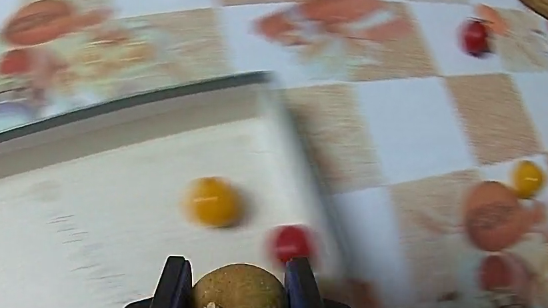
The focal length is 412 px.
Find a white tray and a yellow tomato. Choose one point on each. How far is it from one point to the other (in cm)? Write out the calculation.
White tray: at (74, 188), depth ≈ 18.9 cm
Yellow tomato: at (211, 202), depth ≈ 17.3 cm
Gap in the image plane ≈ 6.8 cm
Depth gap = 18.9 − 17.3 = 1.6 cm
Straight-line distance = √(gap in the image plane² + depth gap²) = √(6.8² + 1.6²) = 7.0 cm
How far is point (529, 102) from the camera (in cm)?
23.7
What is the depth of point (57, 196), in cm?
18.6
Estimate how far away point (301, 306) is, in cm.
9.6
